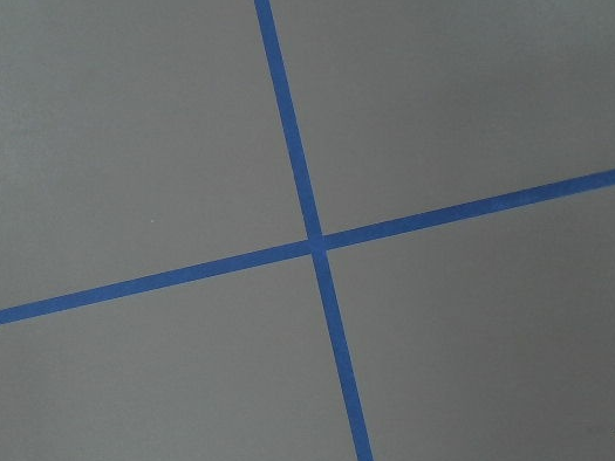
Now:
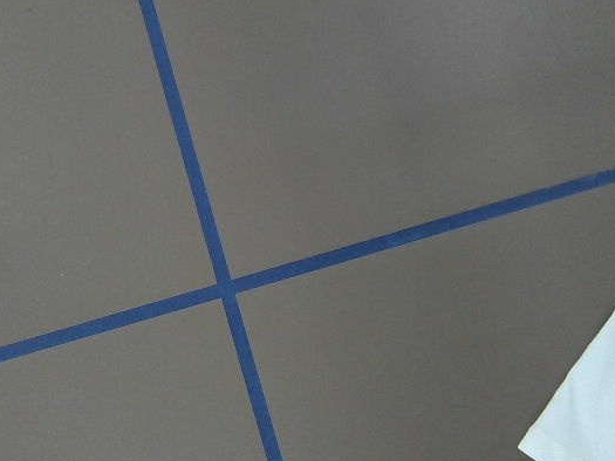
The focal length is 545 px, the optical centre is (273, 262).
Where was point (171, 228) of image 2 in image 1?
[263, 180]
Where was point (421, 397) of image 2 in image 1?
[517, 370]
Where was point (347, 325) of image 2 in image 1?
[442, 291]
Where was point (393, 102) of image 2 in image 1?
[508, 54]
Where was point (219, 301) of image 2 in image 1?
[309, 257]
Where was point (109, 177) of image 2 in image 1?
[203, 123]
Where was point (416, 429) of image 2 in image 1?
[509, 404]
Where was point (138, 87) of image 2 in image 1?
[237, 30]
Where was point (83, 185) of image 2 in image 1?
[176, 131]
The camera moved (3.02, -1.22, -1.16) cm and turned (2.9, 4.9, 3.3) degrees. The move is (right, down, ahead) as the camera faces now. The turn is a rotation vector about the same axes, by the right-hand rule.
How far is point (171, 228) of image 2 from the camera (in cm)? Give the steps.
Match in image 1: (263, 180)
Lens distortion: small
Without the rotation = (263, 180) rotated by (-2.9, -4.9, -3.3) degrees = (212, 210)
Disparity in x = 212 - 171 = 41 px
Pixels from centre = 212 - 273 = -61 px
Depth = (focal length * move right - pixels from centre * move ahead) / disparity = (545 * 3.02 - (-61) * (-1.16)) / 41 = (1645.9 - 70.76) / 41 = 1575.14 / 41 = 38.4 cm
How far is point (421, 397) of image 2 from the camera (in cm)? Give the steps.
Match in image 1: (517, 370)
Lens distortion: small
Without the rotation = (517, 370) rotated by (-2.9, -4.9, -3.3) degrees = (472, 382)
Disparity in x = 472 - 421 = 51 px
Pixels from centre = 472 - 273 = 199 px
Depth = (focal length * move right - pixels from centre * move ahead) / disparity = (545 * 3.02 - 199 * (-1.16)) / 51 = (1645.9 - (-230.84)) / 51 = 1876.74 / 51 = 36.8 cm
